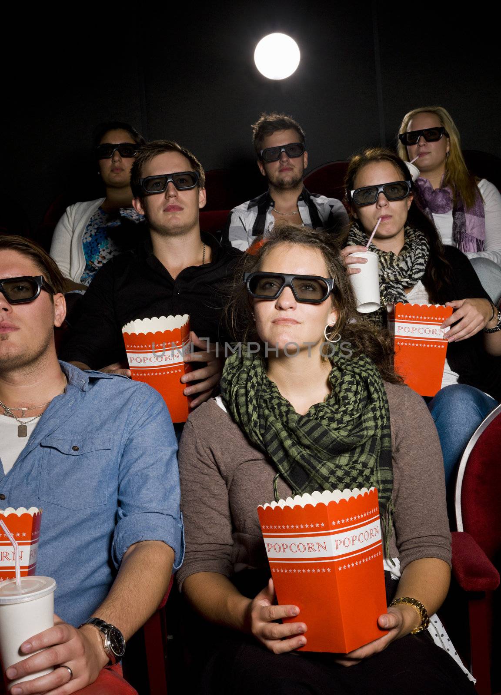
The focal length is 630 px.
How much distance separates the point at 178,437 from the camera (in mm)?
1957

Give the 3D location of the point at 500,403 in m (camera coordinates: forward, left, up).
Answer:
(1.67, -0.66, -0.15)

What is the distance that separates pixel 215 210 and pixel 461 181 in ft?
4.72

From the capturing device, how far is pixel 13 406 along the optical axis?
1.51 metres

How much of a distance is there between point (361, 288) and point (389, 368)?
0.32m

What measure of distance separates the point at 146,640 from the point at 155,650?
3 cm

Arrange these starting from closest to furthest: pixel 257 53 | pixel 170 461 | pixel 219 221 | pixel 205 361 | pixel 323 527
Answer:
pixel 323 527, pixel 170 461, pixel 205 361, pixel 219 221, pixel 257 53

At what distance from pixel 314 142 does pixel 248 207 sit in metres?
1.77

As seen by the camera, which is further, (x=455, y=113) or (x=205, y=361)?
(x=455, y=113)

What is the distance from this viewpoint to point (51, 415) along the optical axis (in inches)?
56.1

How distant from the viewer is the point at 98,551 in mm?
1329

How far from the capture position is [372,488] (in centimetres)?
104

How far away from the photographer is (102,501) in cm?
134

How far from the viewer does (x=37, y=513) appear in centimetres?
109

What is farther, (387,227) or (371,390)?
(387,227)

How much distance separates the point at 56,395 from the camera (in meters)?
1.52

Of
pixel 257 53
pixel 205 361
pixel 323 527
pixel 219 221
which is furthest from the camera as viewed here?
pixel 257 53

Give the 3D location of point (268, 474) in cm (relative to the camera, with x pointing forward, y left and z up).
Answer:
(138, -4, -28)

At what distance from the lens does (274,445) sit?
136 centimetres

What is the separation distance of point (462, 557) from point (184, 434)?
656 mm

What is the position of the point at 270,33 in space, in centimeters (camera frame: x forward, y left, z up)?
(477, -15, 237)

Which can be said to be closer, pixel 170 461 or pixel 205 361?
pixel 170 461

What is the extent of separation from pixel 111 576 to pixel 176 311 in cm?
125
